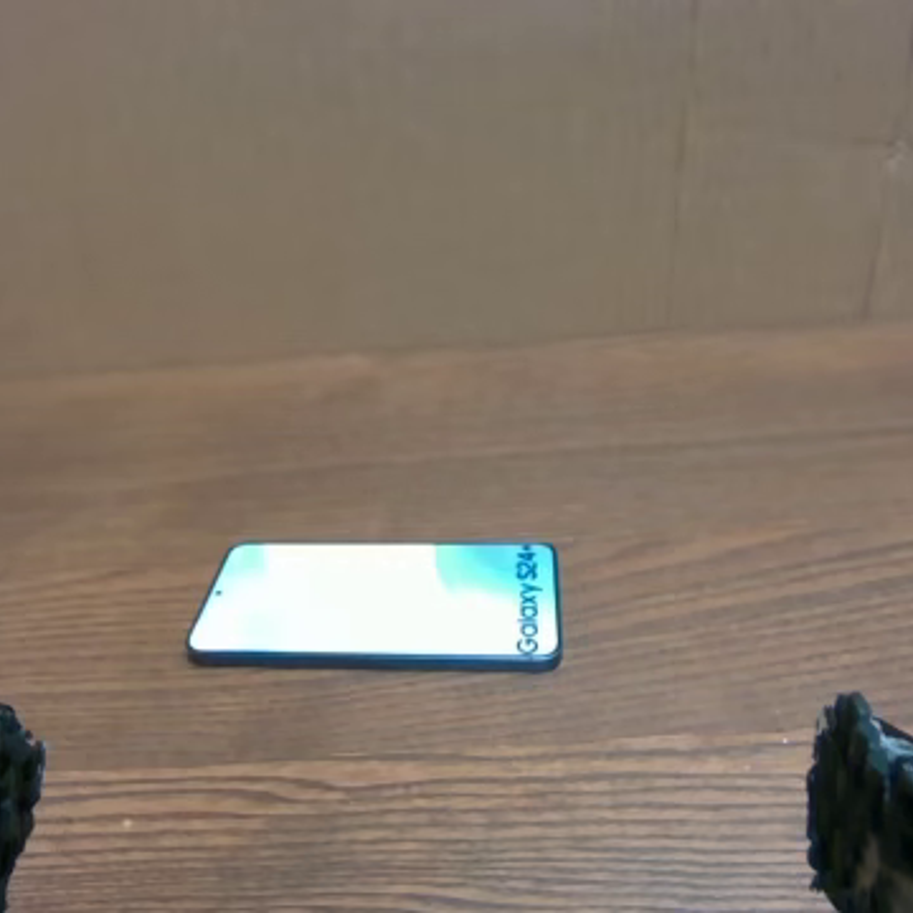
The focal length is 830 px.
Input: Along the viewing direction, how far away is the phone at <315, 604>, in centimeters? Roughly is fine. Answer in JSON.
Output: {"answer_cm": 37}
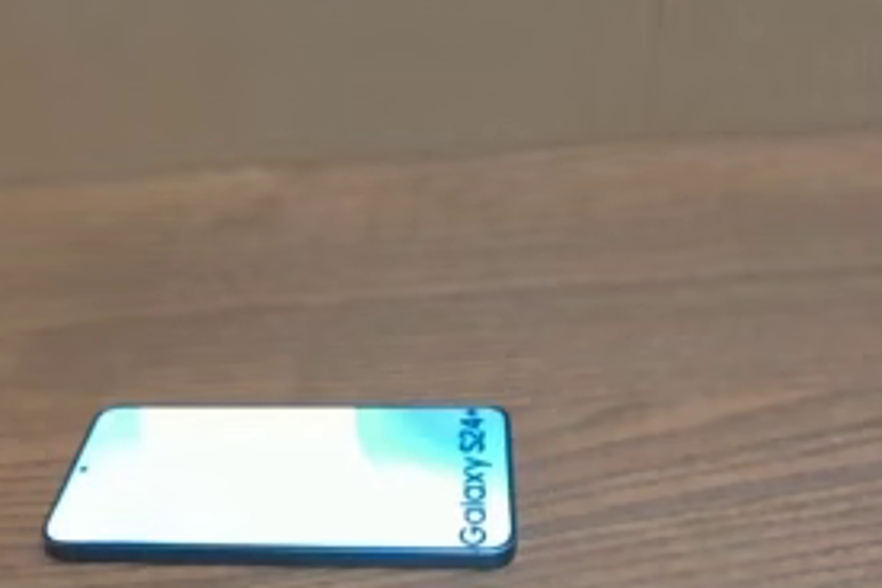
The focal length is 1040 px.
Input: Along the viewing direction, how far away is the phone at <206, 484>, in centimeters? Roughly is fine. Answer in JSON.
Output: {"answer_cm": 37}
